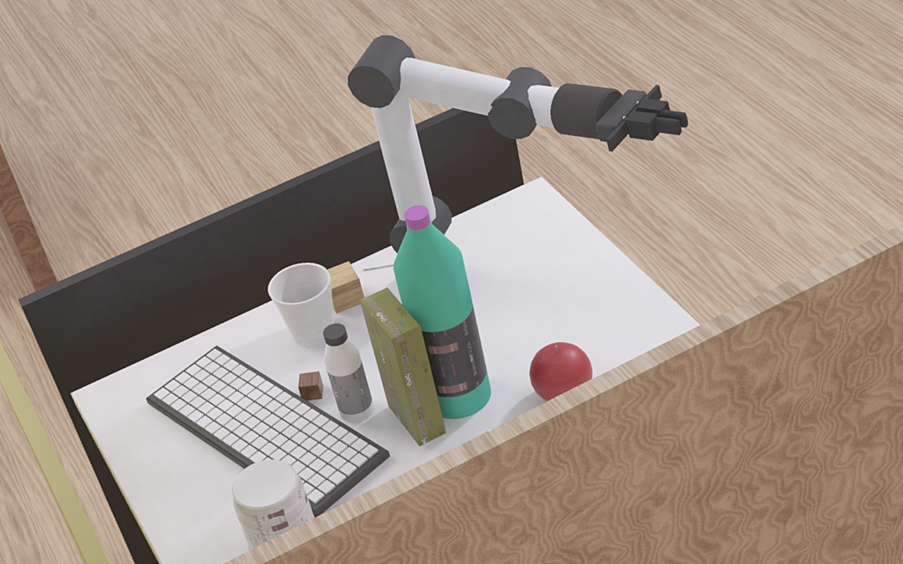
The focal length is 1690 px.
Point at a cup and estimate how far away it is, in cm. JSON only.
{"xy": [304, 302], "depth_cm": 230.6}
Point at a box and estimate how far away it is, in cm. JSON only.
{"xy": [403, 366], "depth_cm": 209.8}
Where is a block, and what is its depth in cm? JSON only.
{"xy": [345, 287], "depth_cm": 239.8}
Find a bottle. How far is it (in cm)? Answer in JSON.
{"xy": [346, 375], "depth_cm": 218.6}
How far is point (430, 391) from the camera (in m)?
2.143
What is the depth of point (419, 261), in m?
2.061
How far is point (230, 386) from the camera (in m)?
2.316
